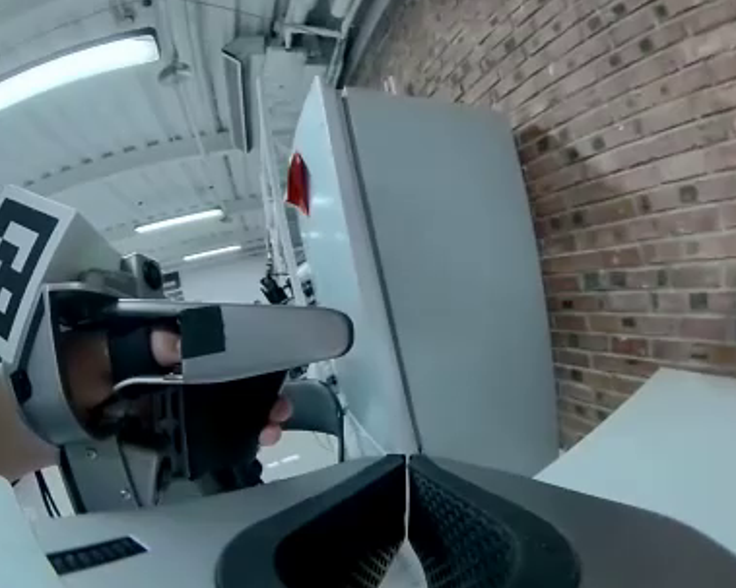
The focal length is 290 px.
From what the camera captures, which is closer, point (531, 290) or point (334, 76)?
point (531, 290)

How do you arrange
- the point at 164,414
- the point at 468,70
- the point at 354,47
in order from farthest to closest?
the point at 354,47
the point at 468,70
the point at 164,414

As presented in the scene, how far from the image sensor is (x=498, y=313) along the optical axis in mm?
677

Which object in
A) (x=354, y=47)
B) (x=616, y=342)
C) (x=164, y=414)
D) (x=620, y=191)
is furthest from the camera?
(x=354, y=47)

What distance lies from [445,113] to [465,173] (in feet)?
0.524

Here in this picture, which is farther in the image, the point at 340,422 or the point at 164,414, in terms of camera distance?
the point at 340,422

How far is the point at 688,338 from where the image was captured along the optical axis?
1.388ft

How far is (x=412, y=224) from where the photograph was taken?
1.979 feet

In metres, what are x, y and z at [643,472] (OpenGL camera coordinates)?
(0.387, -0.257, -0.268)

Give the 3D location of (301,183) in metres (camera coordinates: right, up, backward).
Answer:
(-0.170, 0.279, -0.729)

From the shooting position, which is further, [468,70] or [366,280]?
[468,70]

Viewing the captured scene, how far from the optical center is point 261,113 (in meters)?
1.044

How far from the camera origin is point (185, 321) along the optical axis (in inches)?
4.14

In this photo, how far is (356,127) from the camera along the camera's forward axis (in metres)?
0.567

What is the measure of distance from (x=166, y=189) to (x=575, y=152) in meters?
4.253

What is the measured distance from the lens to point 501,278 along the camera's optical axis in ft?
2.243

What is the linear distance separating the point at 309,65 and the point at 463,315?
188.7 cm

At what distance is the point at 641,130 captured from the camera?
1.449 feet

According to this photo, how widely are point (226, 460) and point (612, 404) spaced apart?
0.932 m

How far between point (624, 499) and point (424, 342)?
0.449 m

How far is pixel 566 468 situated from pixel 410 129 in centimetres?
72.4

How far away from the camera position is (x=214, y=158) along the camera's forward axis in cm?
304.0

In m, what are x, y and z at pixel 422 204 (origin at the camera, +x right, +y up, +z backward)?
(0.113, 0.193, -0.613)
